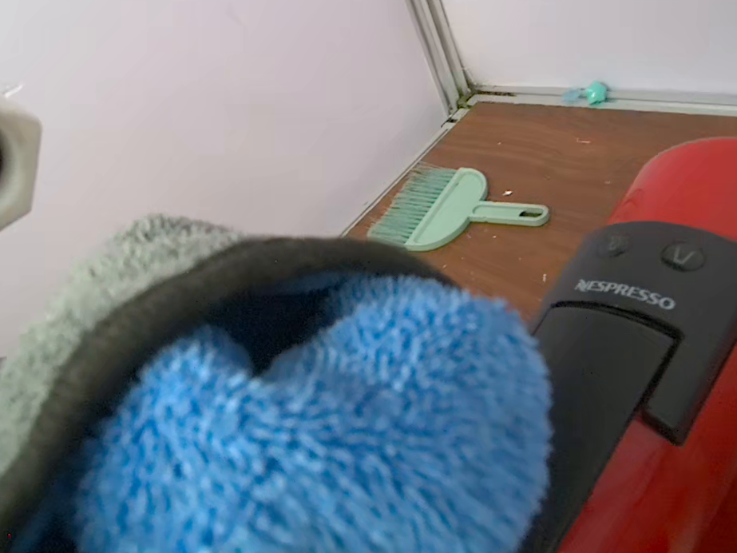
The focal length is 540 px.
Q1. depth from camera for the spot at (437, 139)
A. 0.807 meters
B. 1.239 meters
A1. A

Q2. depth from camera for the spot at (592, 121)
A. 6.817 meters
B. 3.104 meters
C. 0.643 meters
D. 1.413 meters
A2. C

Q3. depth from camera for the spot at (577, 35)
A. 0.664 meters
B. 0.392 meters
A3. A

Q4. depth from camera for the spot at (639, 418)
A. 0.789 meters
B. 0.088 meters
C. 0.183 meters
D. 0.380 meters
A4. C

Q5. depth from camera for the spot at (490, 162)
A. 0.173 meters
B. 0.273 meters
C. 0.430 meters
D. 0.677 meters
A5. D

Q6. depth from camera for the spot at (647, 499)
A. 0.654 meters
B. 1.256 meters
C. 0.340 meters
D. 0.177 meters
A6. D

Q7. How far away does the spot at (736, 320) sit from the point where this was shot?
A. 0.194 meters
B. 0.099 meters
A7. A

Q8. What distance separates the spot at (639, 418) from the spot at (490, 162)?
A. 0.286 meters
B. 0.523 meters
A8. B

